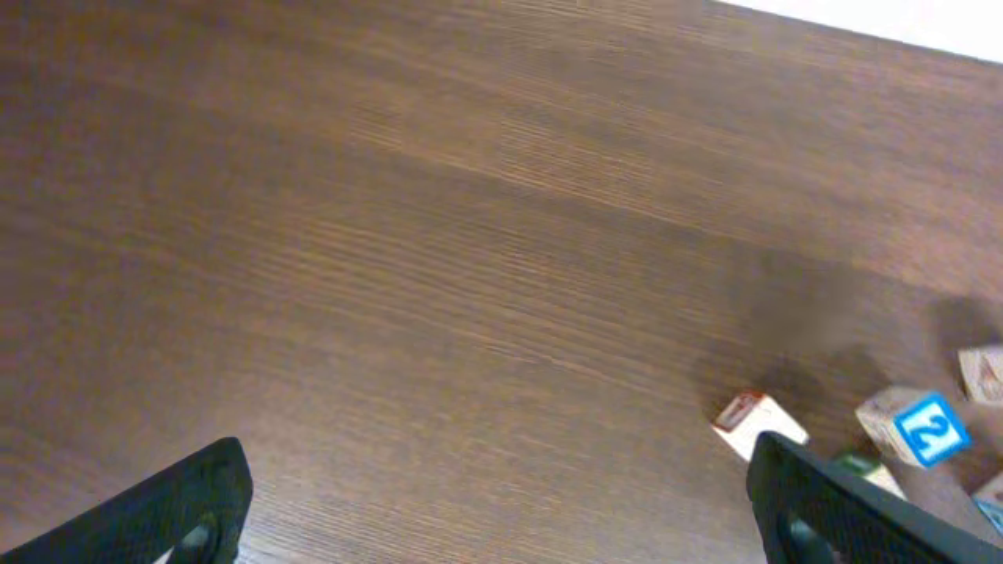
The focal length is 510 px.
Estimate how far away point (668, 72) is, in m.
0.323
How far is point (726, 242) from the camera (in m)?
0.311
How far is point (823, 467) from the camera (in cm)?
7.6
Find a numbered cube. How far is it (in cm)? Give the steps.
Position in the image: (911, 422)
Endpoints: (880, 447), (947, 403)
Size in the image = sqrt((947 - 880)^2 + (447 - 403)^2) = 80 px
Actual size: about 4.1 cm
Depth = focal length * actual size / size in the image = 510 * 4.1 / 80 = 26.1 cm
